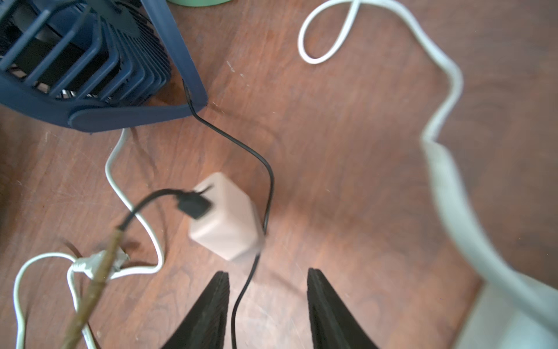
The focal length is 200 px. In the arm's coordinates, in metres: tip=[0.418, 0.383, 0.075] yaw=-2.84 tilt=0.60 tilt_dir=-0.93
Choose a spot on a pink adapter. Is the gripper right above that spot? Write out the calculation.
Pink adapter: pixel (225, 217)
Where the gripper would land: (290, 250)
Error right in the picture ≈ -0.027 m
Error up in the picture ≈ 0.029 m
Picture right, in the arm's axes = (cos(yaw), sin(yaw)) = (cos(-2.84), sin(-2.84)) = (-0.955, -0.297)
Picture up, in the arm's axes = (-sin(yaw), cos(yaw)) = (0.297, -0.955)
Move = error right × picture right + error up × picture up = -0.027 × (-0.955, -0.297) + 0.029 × (0.297, -0.955) = (0.034, -0.020) m
Target = tip + move = (0.418, 0.383) + (0.034, -0.020) = (0.452, 0.363) m
Length of the move = √(0.034² + (-0.020)²) = 0.039 m
Lined up (within 0.02 m)? 0.039 ≥ 0.02, so no
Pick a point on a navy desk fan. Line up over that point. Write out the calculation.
Navy desk fan: pixel (75, 60)
Where the gripper would land: (290, 250)
Error right in the picture ≈ -0.113 m
Error up in the picture ≈ 0.112 m
Picture right, in the arm's axes = (cos(yaw), sin(yaw)) = (cos(-2.84), sin(-2.84)) = (-0.955, -0.297)
Picture up, in the arm's axes = (-sin(yaw), cos(yaw)) = (0.297, -0.955)
Move = error right × picture right + error up × picture up = -0.113 × (-0.955, -0.297) + 0.112 × (0.297, -0.955) = (0.141, -0.073) m
Target = tip + move = (0.418, 0.383) + (0.141, -0.073) = (0.559, 0.310) m
Length of the move = √(0.141² + (-0.073)²) = 0.159 m
Lined up to begin with (within 0.02 m)? 0.159 ≥ 0.02, so no
